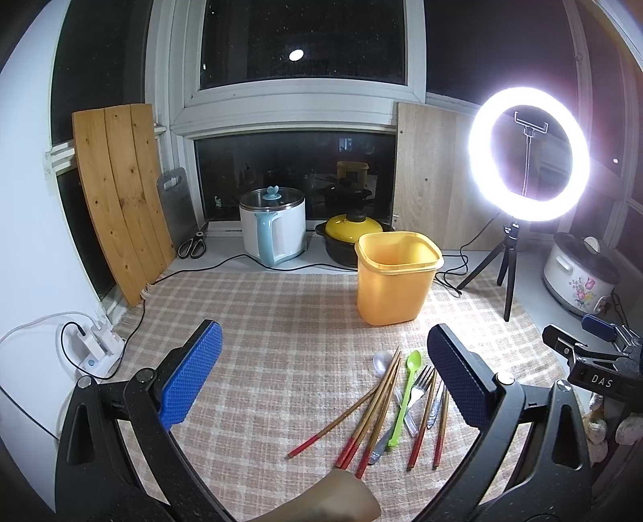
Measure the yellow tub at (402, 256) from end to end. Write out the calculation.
Physical span ≈ 17.3 cm
Endpoints: (398, 231), (401, 322)
Span in the image = √((401 - 398)² + (322 - 231)²) = 91 px
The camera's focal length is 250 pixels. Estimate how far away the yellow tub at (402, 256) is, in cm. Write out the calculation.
Depth = focal length · physical span / span in the image = 250 · 17.3 / 91 = 47.5 cm
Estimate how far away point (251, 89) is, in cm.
53.8
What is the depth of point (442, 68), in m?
0.519
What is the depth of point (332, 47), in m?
0.498
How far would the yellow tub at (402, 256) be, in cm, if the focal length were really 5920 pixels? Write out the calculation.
Depth = focal length · physical span / span in the image = 5920 · 17.3 / 91 = 1125.5 cm
